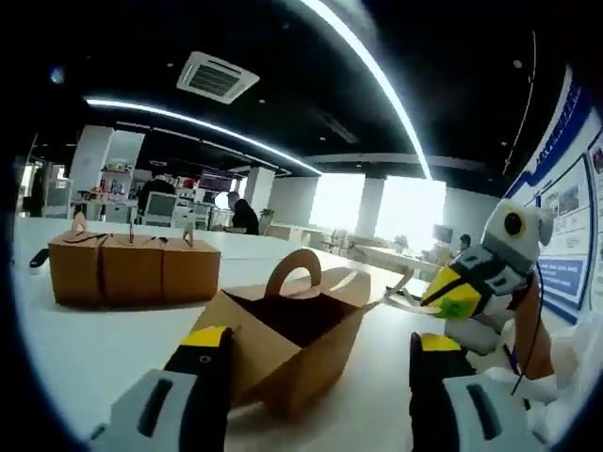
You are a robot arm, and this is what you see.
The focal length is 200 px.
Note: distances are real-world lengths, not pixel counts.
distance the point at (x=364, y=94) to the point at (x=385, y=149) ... 1.73 meters
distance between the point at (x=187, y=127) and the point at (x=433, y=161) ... 5.30 meters
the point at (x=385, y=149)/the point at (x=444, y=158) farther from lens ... The point at (x=385, y=149)
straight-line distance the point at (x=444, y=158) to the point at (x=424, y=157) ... 0.48 meters
